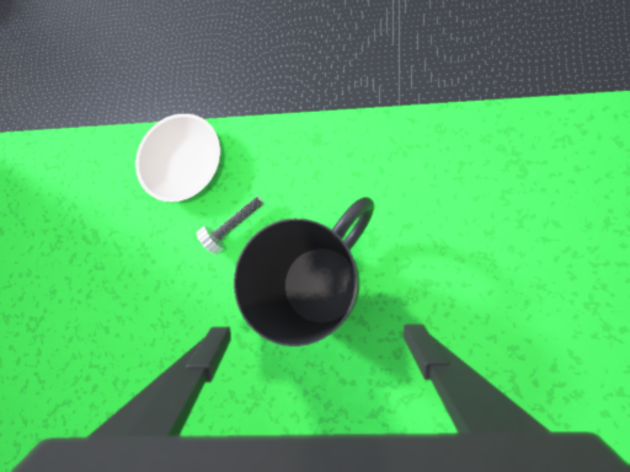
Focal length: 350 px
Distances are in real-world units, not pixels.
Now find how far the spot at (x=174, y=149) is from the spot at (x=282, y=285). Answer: 19.3 centimeters
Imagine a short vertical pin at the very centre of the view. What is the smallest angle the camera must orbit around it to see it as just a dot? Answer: 15 deg
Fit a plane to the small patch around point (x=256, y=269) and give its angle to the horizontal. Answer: 87 deg
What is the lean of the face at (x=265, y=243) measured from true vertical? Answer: 2 deg
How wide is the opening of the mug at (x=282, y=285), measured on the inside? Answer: 7.9 centimeters
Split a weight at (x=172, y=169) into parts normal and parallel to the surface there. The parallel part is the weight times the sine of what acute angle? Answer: 1 deg
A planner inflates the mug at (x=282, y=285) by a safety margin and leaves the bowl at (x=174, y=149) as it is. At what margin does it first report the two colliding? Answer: 10.9 centimeters
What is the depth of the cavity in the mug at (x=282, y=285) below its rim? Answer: 9.7 centimeters
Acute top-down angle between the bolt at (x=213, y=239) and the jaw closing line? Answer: 37 deg
